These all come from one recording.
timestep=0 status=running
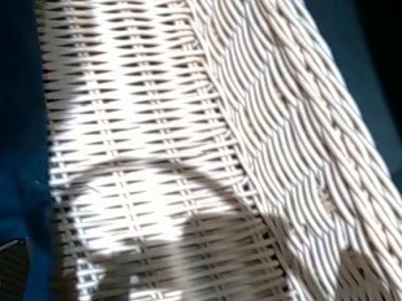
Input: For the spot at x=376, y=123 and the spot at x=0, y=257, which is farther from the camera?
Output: spot at x=376, y=123
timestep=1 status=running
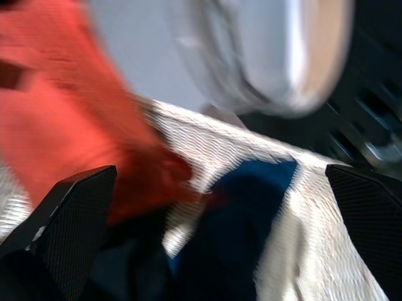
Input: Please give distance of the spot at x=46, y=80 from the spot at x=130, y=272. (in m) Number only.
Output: 0.205
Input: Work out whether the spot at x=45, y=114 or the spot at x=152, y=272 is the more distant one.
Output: spot at x=152, y=272
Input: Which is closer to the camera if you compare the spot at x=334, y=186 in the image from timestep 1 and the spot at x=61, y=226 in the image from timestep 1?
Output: spot at x=61, y=226 in the image from timestep 1
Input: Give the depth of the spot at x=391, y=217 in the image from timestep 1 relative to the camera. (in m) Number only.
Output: 0.073
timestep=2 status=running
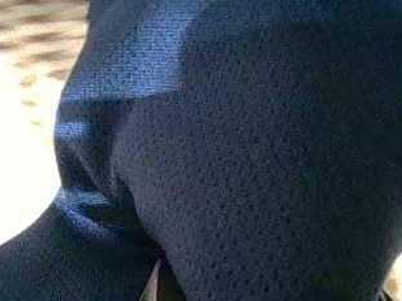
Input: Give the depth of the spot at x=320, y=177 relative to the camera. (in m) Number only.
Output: 0.081
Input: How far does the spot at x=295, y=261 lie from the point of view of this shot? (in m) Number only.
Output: 0.076
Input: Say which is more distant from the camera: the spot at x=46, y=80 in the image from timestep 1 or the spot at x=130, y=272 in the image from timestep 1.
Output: spot at x=130, y=272 in the image from timestep 1
